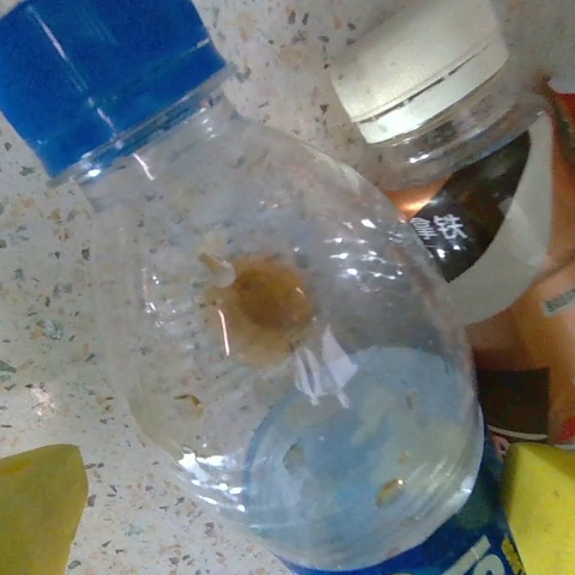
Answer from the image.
[request] The brown-label bottle @ (561,310) stays put; if you carried the blue cap @ (76,71) there, would you move it right or left across the image?
[reply] right
[request] The blue cap @ (76,71) stays put while the brown-label bottle @ (561,310) is moved to it. Is that move closer to the camera or farther from the camera?
[reply] closer
[request] To bring the brown-label bottle @ (561,310) over to the blue cap @ (76,71), does the robot need to move it down or up in the image?
[reply] up
